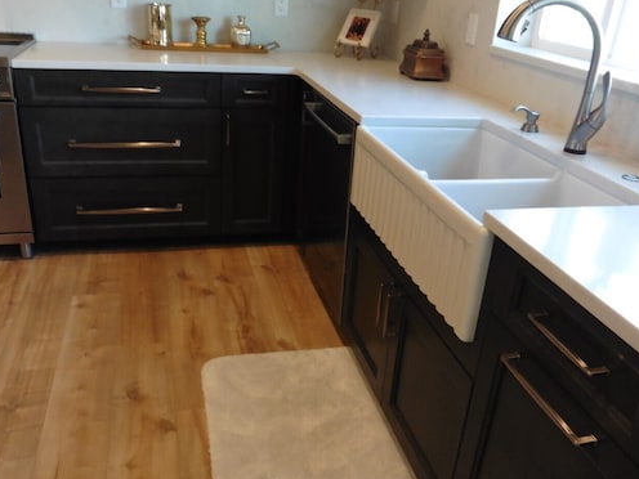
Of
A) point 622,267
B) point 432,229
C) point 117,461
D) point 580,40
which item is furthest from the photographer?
point 580,40

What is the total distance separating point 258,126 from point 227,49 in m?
0.53

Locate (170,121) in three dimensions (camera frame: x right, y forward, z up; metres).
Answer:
(-0.65, 2.69, 0.52)

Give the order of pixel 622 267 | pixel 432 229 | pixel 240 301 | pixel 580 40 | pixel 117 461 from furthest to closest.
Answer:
pixel 240 301 > pixel 580 40 > pixel 117 461 > pixel 432 229 > pixel 622 267

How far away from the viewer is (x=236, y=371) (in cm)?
208

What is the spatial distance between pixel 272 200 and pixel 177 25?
102cm

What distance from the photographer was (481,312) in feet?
3.97

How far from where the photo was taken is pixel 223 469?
1666 mm

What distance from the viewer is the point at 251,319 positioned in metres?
2.40

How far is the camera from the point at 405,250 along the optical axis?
5.02ft

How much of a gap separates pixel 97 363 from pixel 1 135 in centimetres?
109

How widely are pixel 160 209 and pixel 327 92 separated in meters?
1.05

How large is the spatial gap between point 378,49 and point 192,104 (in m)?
1.15

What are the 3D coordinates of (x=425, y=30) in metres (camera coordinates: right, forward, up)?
(0.49, 2.84, 0.97)

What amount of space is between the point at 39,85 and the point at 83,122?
22cm

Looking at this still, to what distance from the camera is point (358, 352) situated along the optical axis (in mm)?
2076

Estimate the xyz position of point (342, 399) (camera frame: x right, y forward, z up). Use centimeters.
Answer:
(7, 198, -52)

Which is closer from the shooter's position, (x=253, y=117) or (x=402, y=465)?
(x=402, y=465)

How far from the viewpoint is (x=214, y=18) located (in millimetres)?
3111

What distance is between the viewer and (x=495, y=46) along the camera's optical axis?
2294mm

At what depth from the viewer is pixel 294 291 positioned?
2644mm

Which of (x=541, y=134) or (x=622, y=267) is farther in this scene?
(x=541, y=134)

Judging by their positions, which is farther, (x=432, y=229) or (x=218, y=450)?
(x=218, y=450)
